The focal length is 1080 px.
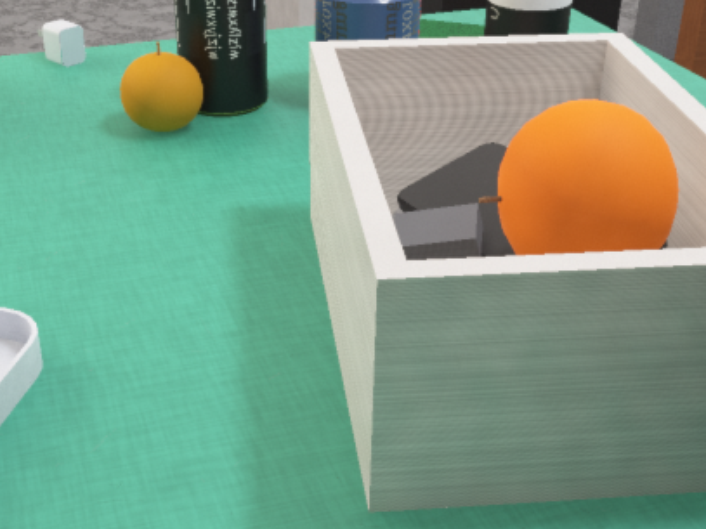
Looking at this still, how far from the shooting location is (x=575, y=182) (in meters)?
0.459

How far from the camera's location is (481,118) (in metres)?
0.707

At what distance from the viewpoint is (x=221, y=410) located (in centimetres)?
54.4

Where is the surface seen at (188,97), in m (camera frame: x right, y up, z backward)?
(-0.128, 0.129, -0.838)

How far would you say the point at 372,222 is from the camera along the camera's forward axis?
1.523 feet

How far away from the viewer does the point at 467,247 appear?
0.547m

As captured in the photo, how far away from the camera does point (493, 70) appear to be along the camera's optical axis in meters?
0.692

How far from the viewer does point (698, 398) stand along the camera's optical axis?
1.543ft

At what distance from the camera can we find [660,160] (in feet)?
1.533

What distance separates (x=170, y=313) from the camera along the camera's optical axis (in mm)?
625
